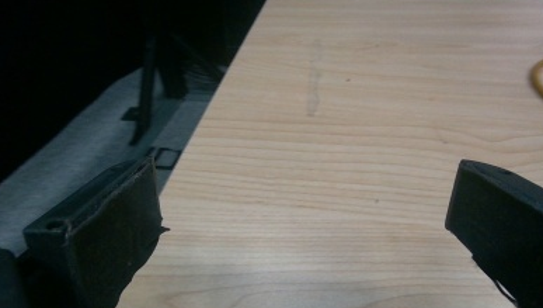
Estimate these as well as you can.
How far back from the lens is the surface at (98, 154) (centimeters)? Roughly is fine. 104
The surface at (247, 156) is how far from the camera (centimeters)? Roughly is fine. 20
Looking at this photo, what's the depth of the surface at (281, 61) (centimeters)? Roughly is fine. 31
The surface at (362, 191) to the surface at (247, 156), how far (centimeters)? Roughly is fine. 8
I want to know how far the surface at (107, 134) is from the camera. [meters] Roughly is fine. 1.12
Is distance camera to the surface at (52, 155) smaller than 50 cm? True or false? False.
